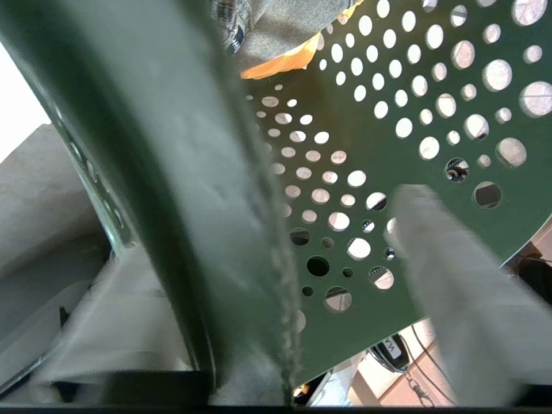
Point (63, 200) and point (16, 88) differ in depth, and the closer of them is point (16, 88).
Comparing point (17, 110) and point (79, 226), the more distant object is point (79, 226).
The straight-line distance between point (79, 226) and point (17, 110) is 16 cm.
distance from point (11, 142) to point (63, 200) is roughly 9 cm
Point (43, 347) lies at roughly 25 cm from the camera.
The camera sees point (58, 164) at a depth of 41 cm.
